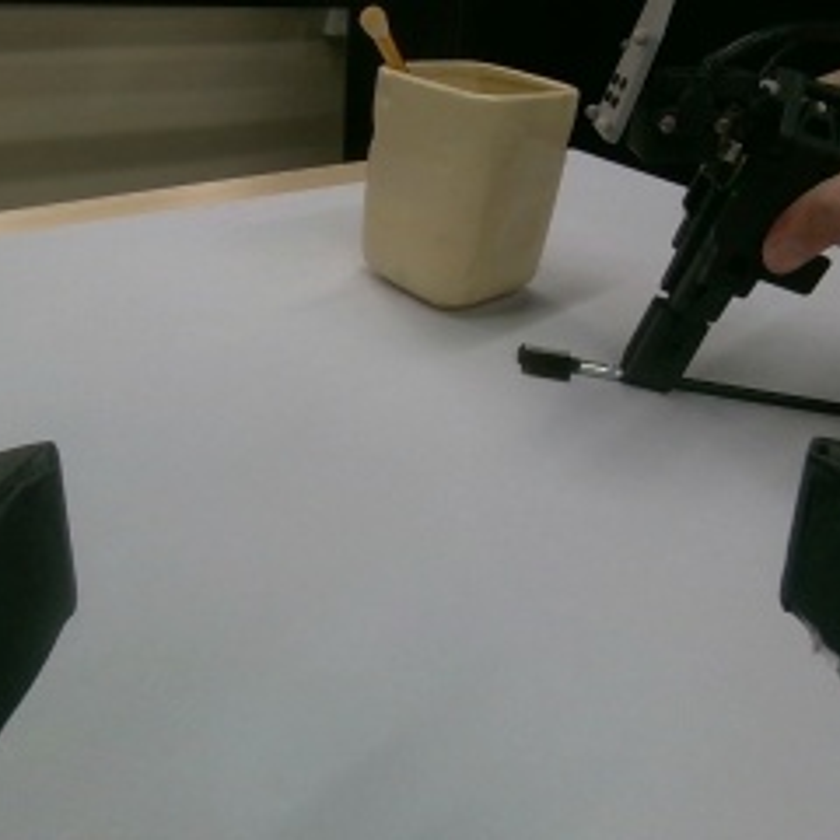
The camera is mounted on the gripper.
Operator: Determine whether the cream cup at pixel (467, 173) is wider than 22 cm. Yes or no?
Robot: No.
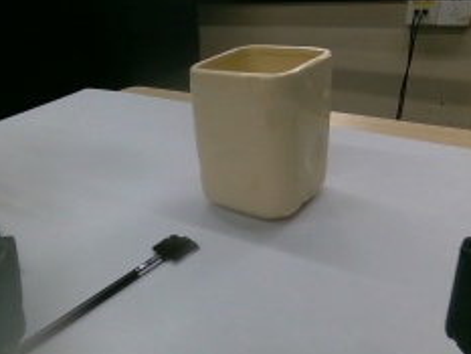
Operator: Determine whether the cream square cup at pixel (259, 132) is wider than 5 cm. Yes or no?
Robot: Yes.
